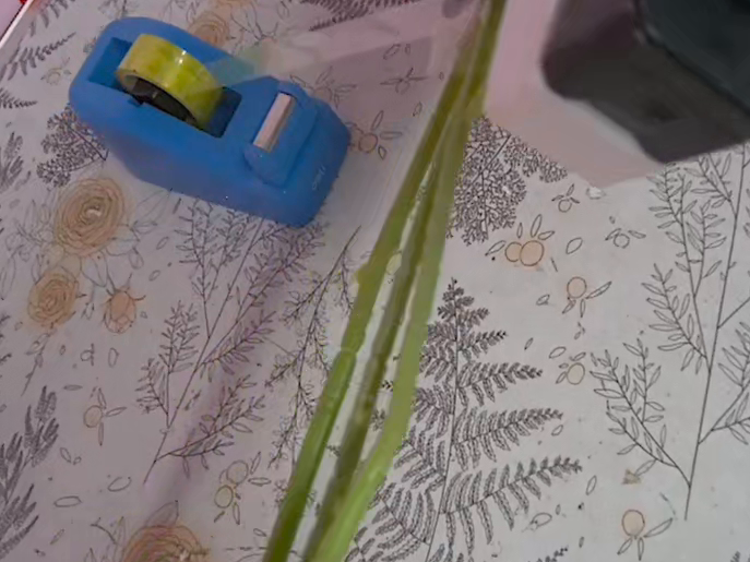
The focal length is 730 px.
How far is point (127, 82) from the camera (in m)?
0.320
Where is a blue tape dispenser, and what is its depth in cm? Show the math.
Location: (223, 136)
Edge pixels: (83, 66), (331, 185)
Size in the image = √((331 − 83)² + (185 − 66)²) = 275 px
Real size ≈ 12.5 cm
Distance from the camera = focal length × real size ÷ size in the image = 730 × 12.5 ÷ 275 = 33.2 cm
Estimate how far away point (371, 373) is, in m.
0.298
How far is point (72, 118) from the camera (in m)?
0.388
